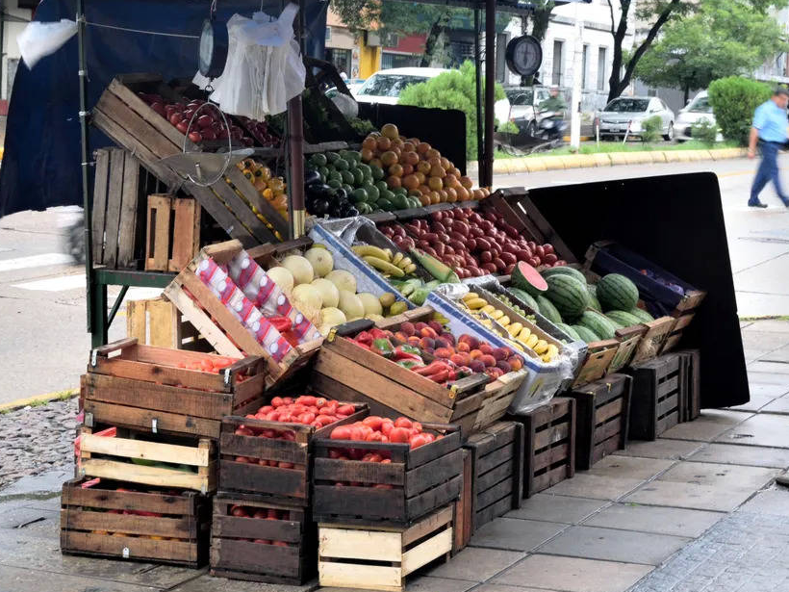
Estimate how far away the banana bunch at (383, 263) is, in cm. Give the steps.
Edges: (351, 249), (416, 267)
Real size ≈ 34.0 cm
Size in the image = √((416 - 351)² + (267 - 249)²) = 67 px
Focal length ≈ 1350 px
Distance = focal length · real size / size in the image = 1350 · 34.0 / 67 = 685.1 cm
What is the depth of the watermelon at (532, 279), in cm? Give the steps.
Edges: (513, 268), (547, 290)
Real size ≈ 21.7 cm
Size in the image = √((547 - 513)² + (290 - 268)²) = 40 px
Distance = focal length · real size / size in the image = 1350 · 21.7 / 40 = 732.4 cm
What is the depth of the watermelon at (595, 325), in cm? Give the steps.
Edges: (583, 313), (615, 336)
Real size ≈ 20.7 cm
Size in the image = √((615 - 583)² + (336 - 313)²) = 39 px
Distance = focal length · real size / size in the image = 1350 · 20.7 / 39 = 716.5 cm
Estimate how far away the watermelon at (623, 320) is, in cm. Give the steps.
Edges: (606, 316), (641, 321)
Real size ≈ 19.5 cm
Size in the image = √((641 - 606)² + (321 - 316)²) = 35 px
Distance = focal length · real size / size in the image = 1350 · 19.5 / 35 = 752.1 cm
